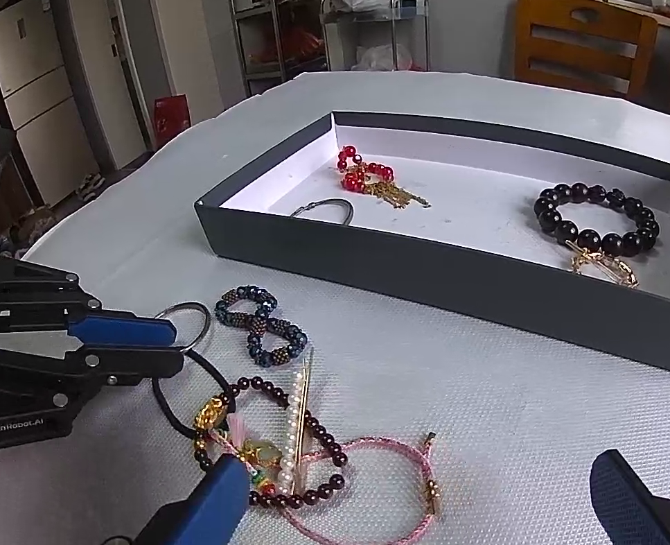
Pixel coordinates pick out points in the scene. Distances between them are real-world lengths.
| range the spot at pixel (538, 106) to the spot at pixel (145, 451) | 524mm |
| Euclidean distance the spot at pixel (414, 38) to the spot at pixel (221, 200) | 1196mm |
| closer to viewer the spot at pixel (538, 106) vs the spot at pixel (414, 38) | The spot at pixel (538, 106) |
| the spot at pixel (305, 46) camera range | 2382mm |
| the spot at pixel (305, 46) → the spot at pixel (276, 222) length | 2560mm |
| farther one between the spot at pixel (202, 164) and the spot at pixel (221, 200) | The spot at pixel (202, 164) |
